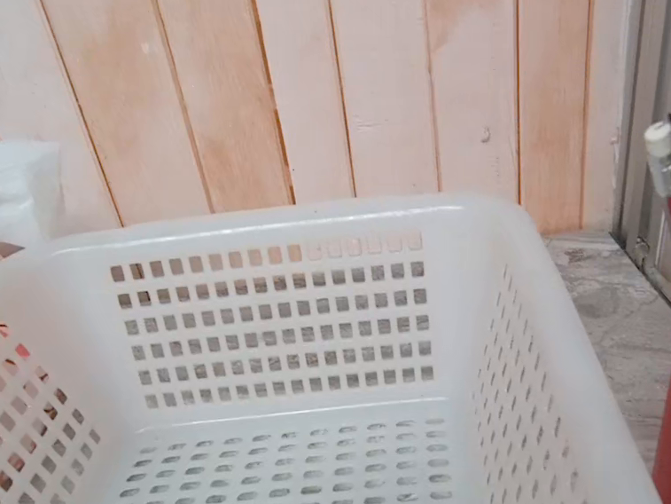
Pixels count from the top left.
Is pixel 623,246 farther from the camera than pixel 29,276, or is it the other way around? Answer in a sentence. Of the two, pixel 623,246 and pixel 29,276, the farther is pixel 623,246.
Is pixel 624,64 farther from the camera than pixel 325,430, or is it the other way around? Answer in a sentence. Of the two, pixel 624,64 and pixel 325,430, the farther is pixel 624,64.
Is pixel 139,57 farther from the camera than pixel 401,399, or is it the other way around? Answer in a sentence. Of the two, pixel 139,57 and pixel 401,399, the farther is pixel 139,57.
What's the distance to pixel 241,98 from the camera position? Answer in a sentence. Pixel 241,98 lies at roughly 0.475 meters from the camera.
